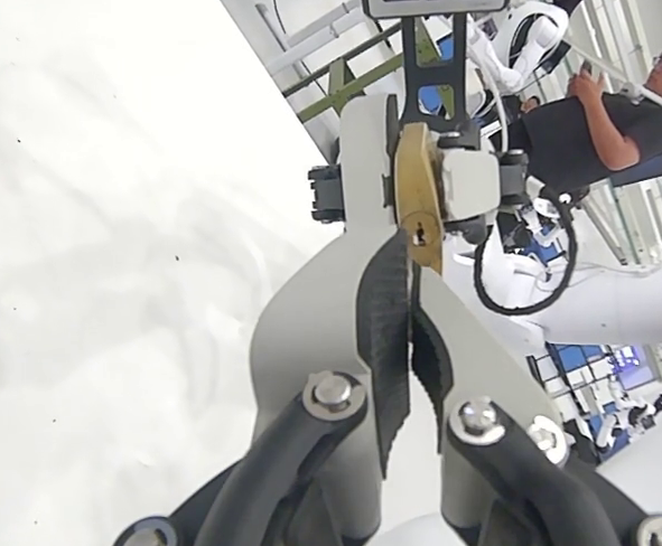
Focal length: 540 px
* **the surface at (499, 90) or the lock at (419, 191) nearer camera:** The lock at (419, 191).
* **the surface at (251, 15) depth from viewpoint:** 298.1 cm.
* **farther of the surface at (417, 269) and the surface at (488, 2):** The surface at (488, 2).
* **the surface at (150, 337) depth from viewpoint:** 33.5 cm.
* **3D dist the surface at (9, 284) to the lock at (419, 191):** 20.4 cm.
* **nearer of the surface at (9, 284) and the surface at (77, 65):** The surface at (9, 284).
